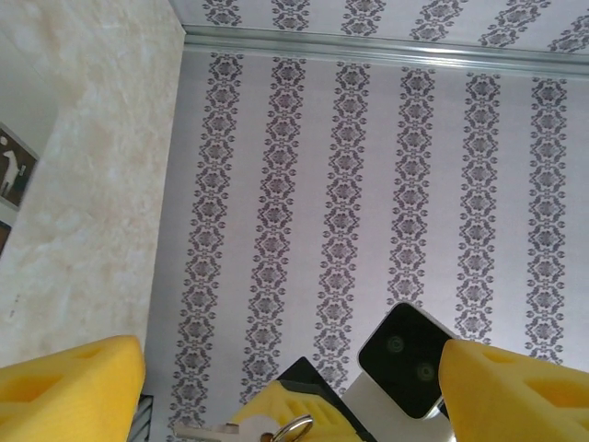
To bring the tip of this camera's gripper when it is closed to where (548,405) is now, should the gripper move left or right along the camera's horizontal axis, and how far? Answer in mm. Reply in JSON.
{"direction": "right", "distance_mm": 43}

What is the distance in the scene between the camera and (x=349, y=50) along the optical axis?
0.74m

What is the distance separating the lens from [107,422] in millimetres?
77

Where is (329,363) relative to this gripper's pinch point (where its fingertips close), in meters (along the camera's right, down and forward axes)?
(0.078, 0.235, 0.605)

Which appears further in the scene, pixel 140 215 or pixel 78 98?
pixel 140 215

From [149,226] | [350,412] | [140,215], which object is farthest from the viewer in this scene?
[149,226]

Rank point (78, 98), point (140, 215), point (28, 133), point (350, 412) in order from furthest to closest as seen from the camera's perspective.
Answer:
point (140, 215) > point (78, 98) > point (28, 133) > point (350, 412)

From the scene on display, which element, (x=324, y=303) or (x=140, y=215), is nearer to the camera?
(x=140, y=215)

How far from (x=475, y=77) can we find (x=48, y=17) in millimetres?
746

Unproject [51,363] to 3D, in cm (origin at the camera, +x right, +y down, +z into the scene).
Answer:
(-4.9, 2.9, 7.4)

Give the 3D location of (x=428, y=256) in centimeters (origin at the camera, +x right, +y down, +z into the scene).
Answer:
(27.7, 6.4, 71.5)

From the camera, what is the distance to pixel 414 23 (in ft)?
2.21

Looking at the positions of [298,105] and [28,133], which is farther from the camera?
[298,105]

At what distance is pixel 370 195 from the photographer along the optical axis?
729 millimetres

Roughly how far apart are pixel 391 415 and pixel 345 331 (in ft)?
1.78

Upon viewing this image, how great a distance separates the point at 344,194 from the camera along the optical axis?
730mm

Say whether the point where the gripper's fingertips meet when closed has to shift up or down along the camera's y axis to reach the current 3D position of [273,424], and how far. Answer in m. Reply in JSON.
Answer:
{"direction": "down", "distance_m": 0.029}

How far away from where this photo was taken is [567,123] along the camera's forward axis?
734 mm

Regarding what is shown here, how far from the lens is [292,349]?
702 mm

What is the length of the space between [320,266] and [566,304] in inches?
19.11

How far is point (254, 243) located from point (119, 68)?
1.257ft

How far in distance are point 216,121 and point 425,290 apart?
0.54m

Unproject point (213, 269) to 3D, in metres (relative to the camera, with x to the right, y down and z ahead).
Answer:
(-0.148, 0.090, 0.720)

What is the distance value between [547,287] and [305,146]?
0.55 metres

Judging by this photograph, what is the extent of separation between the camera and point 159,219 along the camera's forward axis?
0.66 metres

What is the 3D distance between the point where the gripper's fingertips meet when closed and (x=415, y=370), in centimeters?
10.5

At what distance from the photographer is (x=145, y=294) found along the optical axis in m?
0.63
